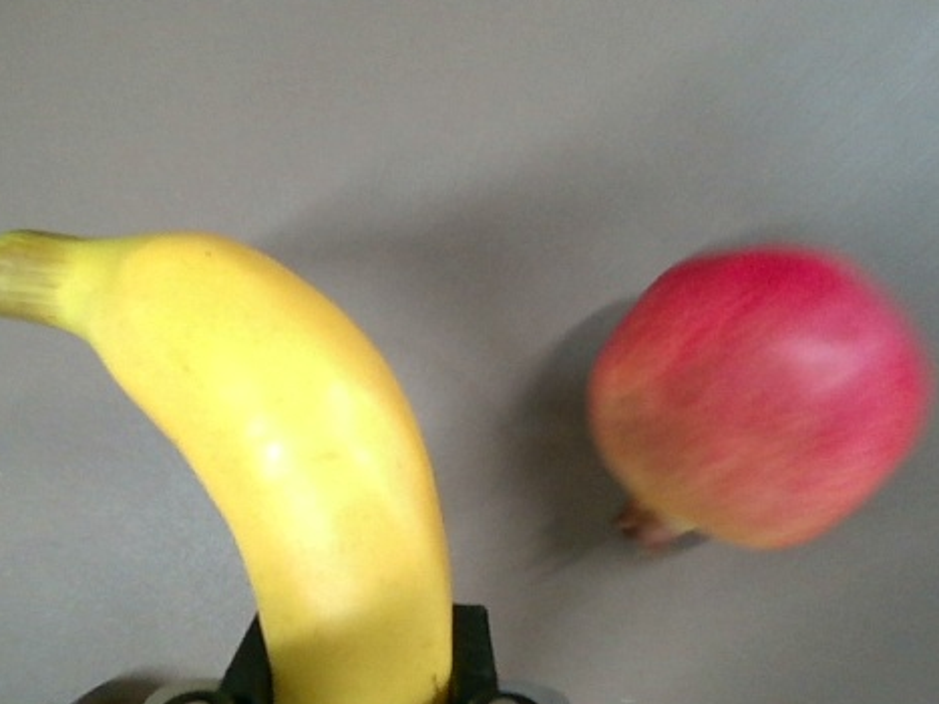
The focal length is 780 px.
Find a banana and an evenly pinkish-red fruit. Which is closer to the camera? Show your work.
Banana: pixel (266, 387), depth ≈ 12.3 cm
Evenly pinkish-red fruit: pixel (759, 393), depth ≈ 16.9 cm
Compare the depths: 12.3 < 16.9
Answer: banana
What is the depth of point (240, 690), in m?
0.126
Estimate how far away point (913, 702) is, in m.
0.236
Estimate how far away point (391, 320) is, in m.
0.251
